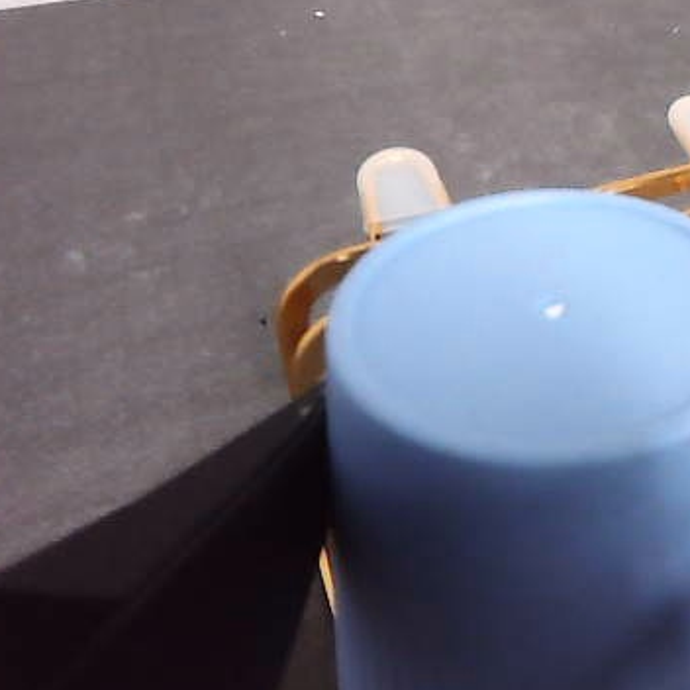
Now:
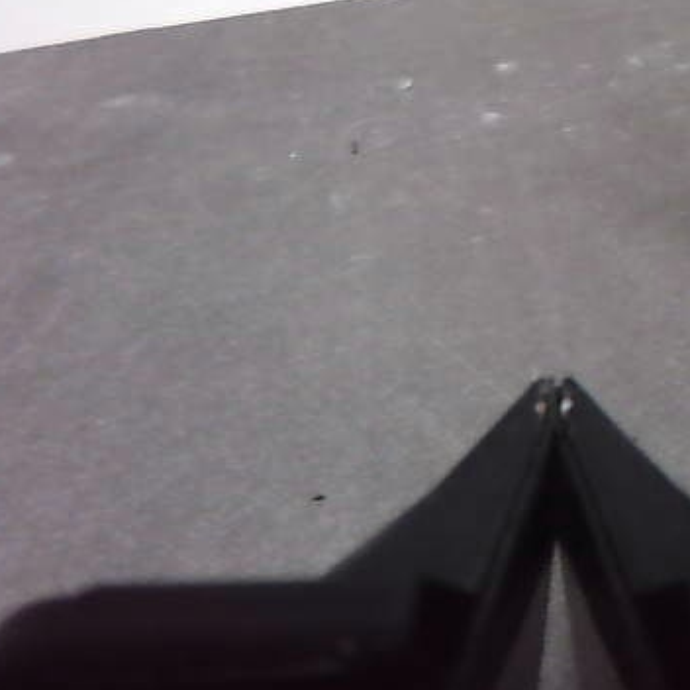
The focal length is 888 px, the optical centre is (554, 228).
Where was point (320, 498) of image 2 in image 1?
out of view
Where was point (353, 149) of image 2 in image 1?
out of view
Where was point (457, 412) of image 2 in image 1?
out of view
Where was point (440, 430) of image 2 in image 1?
out of view
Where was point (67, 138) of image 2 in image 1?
out of view
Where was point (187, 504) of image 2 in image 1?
out of view
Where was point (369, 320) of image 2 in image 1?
out of view
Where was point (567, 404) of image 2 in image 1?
on the gripper
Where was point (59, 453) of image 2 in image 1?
out of view
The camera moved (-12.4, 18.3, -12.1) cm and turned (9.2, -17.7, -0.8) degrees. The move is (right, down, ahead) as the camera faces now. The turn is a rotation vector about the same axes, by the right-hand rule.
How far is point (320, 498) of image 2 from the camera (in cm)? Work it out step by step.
Match in image 1: out of view, so can't triangulate
Depth by eye ~ 27.8 cm
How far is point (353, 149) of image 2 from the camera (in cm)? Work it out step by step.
Match in image 1: out of view, so can't triangulate
Depth by eye ~ 47.9 cm
